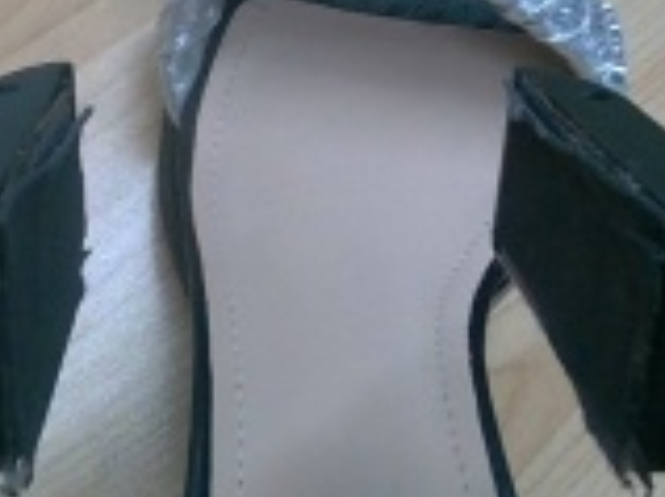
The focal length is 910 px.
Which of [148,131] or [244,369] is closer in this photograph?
[244,369]

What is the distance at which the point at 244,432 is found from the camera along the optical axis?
0.132 meters

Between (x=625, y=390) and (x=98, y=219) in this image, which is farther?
(x=98, y=219)

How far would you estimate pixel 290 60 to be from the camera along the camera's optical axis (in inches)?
7.25

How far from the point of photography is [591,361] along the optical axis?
0.097 m

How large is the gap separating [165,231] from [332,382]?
0.180 feet

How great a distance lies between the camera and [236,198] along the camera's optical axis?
0.164 metres

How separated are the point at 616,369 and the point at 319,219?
3.19 inches

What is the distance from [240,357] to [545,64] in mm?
104

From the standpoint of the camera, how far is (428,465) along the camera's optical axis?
0.138 metres

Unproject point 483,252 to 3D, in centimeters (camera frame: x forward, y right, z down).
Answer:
(17.3, 2.7, 0.0)

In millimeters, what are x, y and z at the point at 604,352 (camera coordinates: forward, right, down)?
(94, 26, 10)

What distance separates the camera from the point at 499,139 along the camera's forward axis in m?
0.191

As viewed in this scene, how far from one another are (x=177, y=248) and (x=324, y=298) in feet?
0.113

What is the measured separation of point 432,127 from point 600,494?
7.8cm

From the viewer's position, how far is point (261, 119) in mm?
176

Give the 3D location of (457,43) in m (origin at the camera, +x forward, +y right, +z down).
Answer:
(0.201, 0.027, -0.045)

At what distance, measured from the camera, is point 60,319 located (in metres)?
0.100

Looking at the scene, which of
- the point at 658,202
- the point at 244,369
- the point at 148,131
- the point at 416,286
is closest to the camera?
the point at 658,202

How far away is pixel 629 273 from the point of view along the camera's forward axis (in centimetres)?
8.8

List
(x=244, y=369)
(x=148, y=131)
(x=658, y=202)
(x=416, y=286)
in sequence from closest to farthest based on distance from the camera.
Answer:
(x=658, y=202), (x=244, y=369), (x=416, y=286), (x=148, y=131)

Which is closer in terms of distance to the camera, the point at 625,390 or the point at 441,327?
the point at 625,390

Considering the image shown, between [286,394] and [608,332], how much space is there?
5.9cm
